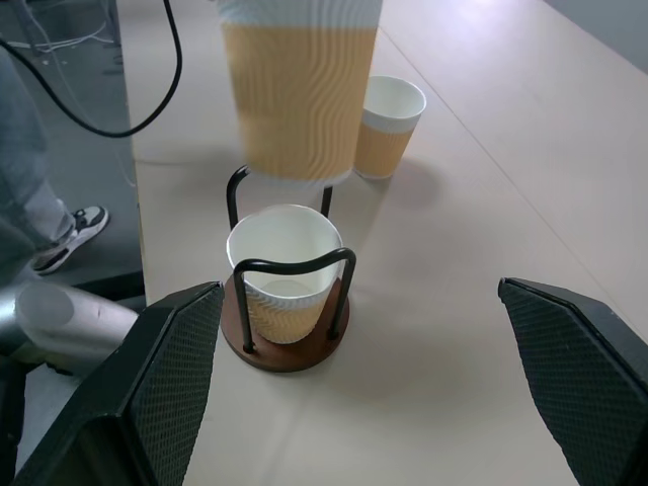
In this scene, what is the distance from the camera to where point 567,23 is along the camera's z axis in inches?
28.75

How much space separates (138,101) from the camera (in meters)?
0.459

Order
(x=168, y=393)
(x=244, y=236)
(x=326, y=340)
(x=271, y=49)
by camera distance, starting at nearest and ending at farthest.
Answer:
(x=168, y=393) < (x=271, y=49) < (x=244, y=236) < (x=326, y=340)

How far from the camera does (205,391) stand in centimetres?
8.7

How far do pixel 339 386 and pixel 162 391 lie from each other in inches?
9.59

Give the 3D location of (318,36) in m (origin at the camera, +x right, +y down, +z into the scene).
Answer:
(0.000, -0.081, 0.156)

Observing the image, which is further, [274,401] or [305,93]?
[274,401]

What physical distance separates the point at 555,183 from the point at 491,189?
0.083m

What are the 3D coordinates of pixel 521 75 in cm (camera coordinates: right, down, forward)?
(30.4, -25.2, 59.3)

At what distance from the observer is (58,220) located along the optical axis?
3.331 feet

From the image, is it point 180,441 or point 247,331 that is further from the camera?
point 247,331

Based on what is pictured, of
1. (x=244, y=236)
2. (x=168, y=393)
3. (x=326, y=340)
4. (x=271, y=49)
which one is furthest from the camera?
(x=326, y=340)

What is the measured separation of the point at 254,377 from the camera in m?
0.290

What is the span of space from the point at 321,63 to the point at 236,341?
0.684 feet

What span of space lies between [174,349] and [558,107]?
0.630m

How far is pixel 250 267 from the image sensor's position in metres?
0.209

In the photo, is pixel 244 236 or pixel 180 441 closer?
pixel 180 441

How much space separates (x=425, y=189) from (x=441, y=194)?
0.018 m

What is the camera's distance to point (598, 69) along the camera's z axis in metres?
0.632

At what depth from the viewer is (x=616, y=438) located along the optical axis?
6.4 cm

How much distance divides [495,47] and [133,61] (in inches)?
21.47

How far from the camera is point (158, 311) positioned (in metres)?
0.078

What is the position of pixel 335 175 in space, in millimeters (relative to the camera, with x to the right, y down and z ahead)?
(8, -35, 205)
